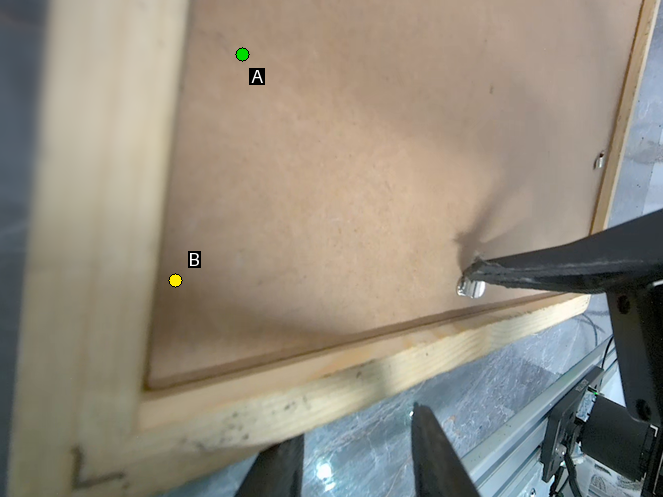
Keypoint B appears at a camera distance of 7 cm.
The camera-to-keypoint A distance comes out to 6 cm.
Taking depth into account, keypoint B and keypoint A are 4 cm apart.
